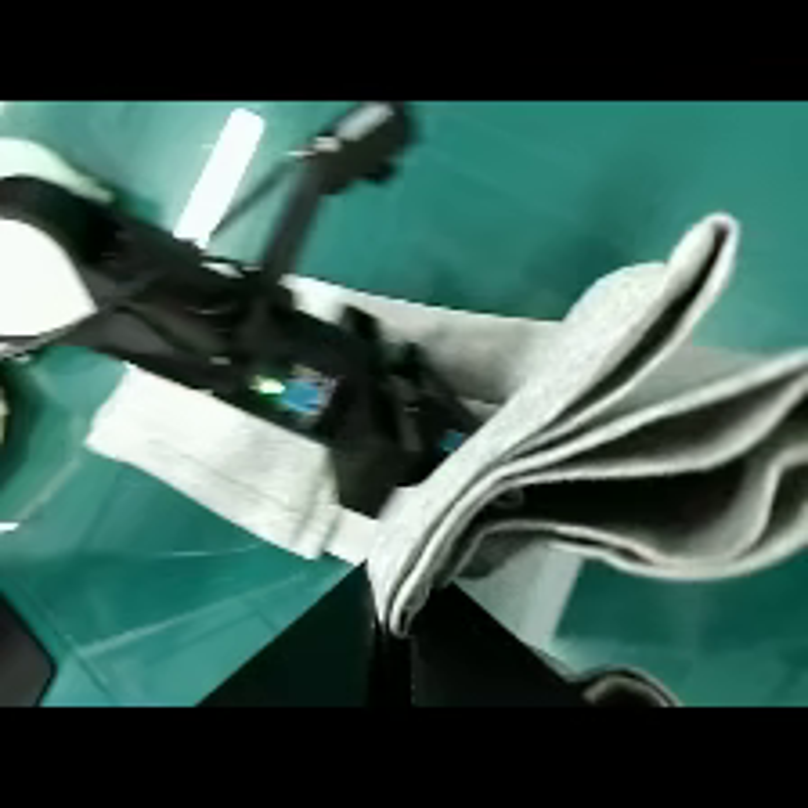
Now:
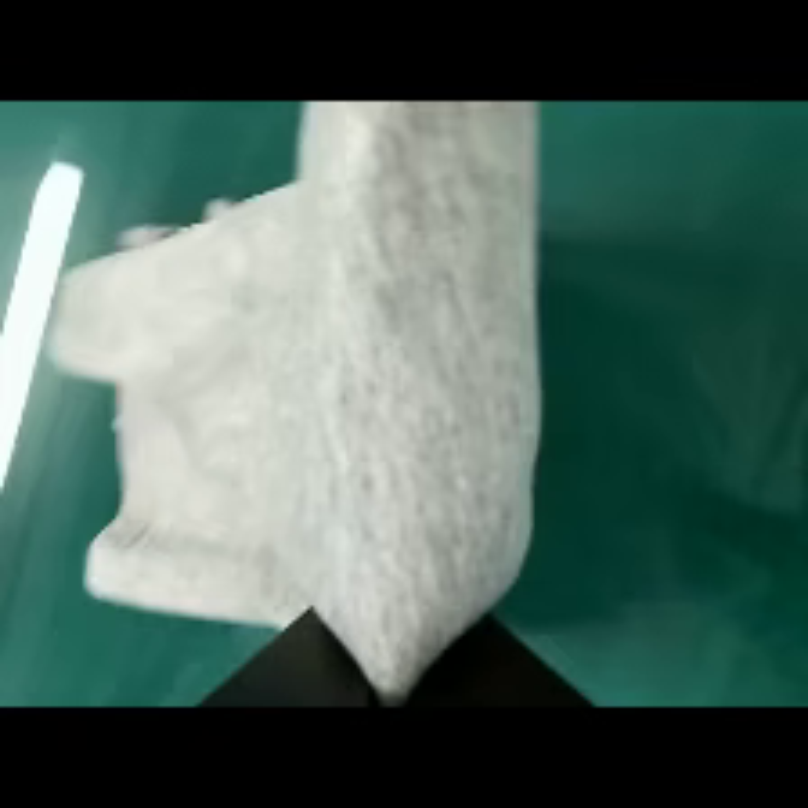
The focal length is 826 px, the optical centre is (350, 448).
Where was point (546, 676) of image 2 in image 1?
on the gripper
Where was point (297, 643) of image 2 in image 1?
on the gripper
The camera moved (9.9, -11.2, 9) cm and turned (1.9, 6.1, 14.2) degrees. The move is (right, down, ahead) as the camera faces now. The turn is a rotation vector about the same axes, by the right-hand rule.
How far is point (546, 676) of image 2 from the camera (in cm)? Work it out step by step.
Same point in image 1: it moves with the camera, so can't triangulate
Estimated depth ≈ 11.0 cm
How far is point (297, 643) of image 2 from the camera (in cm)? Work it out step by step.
Same point in image 1: it moves with the camera, so can't triangulate
Estimated depth ≈ 12.3 cm
